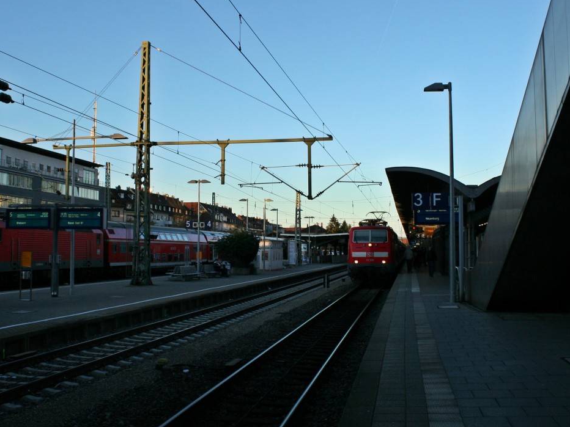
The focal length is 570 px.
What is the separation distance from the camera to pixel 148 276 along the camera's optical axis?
77.5 ft

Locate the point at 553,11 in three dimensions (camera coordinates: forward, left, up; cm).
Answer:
(863, -402, 303)

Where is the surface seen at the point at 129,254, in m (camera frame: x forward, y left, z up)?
(35.29, 9.56, -2.53)

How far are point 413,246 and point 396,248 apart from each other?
4354cm

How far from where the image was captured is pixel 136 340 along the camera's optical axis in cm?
1167

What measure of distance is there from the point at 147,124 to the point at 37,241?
8.39m

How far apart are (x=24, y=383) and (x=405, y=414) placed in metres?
5.14

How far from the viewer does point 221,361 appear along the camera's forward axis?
950 centimetres

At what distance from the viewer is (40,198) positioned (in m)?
57.3

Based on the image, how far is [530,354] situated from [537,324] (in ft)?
11.3

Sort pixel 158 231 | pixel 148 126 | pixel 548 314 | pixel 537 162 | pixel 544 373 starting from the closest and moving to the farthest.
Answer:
pixel 544 373, pixel 537 162, pixel 548 314, pixel 148 126, pixel 158 231

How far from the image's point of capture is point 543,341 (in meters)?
9.57

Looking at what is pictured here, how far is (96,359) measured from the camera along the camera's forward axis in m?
9.15

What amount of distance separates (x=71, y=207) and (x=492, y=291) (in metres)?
12.9

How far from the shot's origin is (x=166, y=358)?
9.40 m

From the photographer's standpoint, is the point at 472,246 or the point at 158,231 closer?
the point at 472,246

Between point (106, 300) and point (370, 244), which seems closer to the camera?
point (106, 300)

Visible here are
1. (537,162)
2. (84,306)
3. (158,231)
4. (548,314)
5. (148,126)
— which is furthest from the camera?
(158,231)

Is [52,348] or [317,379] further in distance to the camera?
[52,348]

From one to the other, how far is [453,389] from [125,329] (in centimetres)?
927

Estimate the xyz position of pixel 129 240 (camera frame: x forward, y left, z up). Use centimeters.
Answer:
(3504, 953, -165)

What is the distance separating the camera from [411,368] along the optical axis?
26.3 ft

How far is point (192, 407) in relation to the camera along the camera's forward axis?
20.4ft
